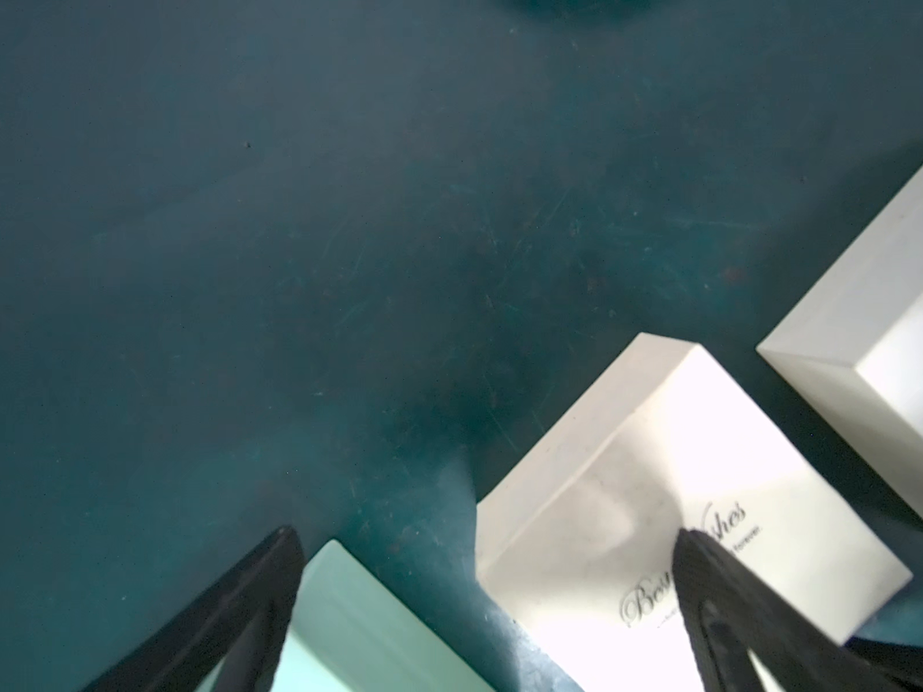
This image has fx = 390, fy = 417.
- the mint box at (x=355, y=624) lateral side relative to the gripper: left
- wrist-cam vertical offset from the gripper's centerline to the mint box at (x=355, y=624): 30 mm down
